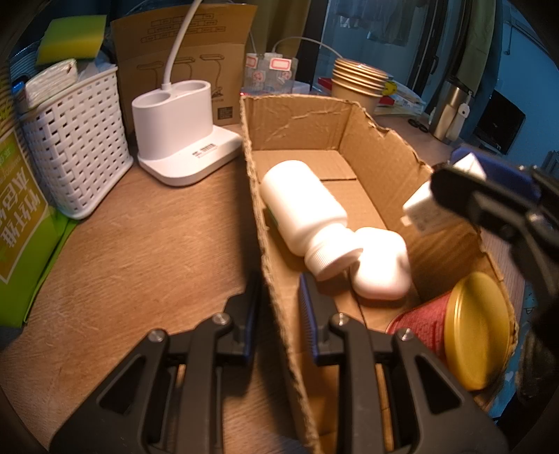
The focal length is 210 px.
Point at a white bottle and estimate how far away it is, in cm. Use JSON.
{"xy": [311, 221], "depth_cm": 11.6}
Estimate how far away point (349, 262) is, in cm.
12.0
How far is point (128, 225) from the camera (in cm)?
14.4
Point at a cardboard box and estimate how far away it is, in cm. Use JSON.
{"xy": [365, 164], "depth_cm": 19.2}
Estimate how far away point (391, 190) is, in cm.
16.2
